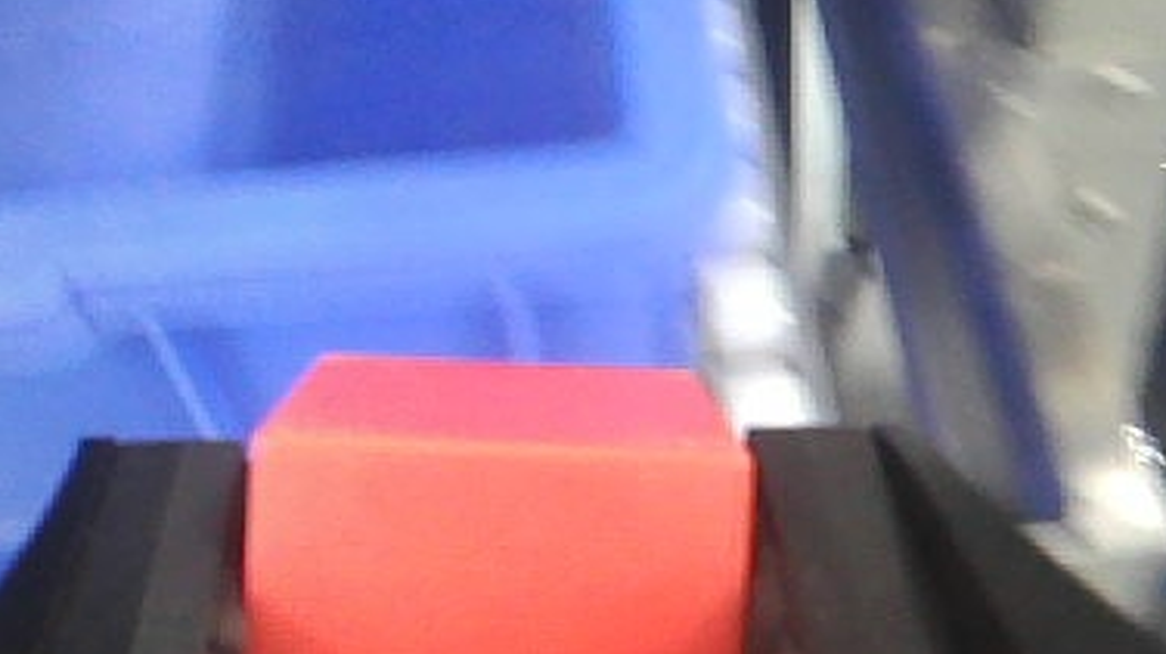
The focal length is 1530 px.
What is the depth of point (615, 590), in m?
0.10
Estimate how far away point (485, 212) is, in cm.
25.6
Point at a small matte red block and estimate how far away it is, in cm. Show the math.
Pixel: (500, 553)
Opposite edges: (251, 637), (740, 646)
Size in pixels = √((740 − 251)² + (646 − 637)²) = 489 px
Actual size ≈ 3.2 cm
Depth = focal length × actual size ÷ size in pixels = 1530 × 3.2 ÷ 489 = 10.0 cm
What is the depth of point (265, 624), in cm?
10.1
